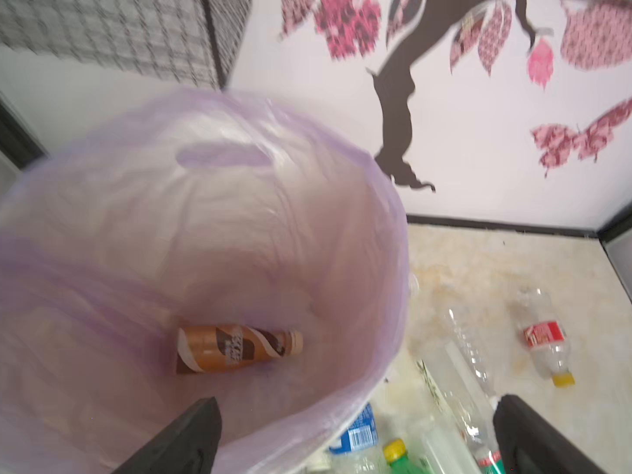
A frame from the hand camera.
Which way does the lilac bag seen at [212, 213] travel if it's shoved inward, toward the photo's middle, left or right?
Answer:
Right
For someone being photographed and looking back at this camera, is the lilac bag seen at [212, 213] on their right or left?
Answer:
Right
